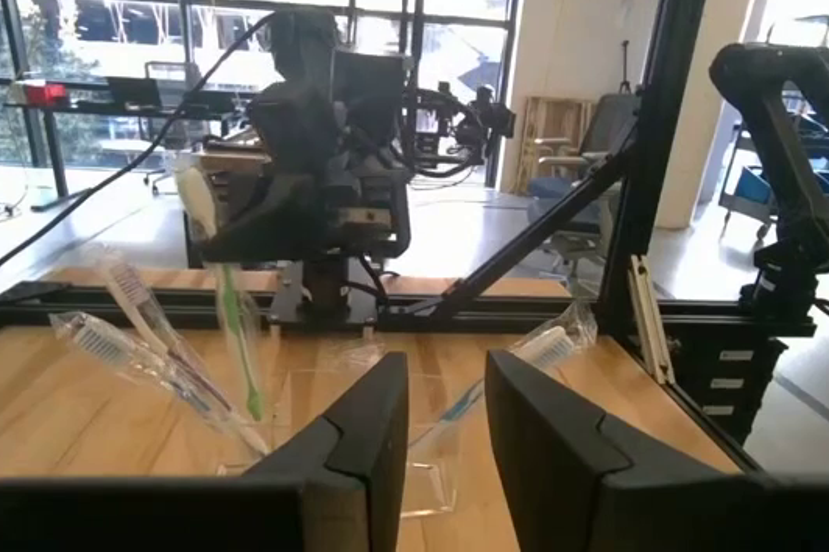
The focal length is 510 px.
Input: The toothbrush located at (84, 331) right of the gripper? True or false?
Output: False
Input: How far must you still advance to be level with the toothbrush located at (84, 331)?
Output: 0.134m
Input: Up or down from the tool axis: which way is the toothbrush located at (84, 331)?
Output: Down
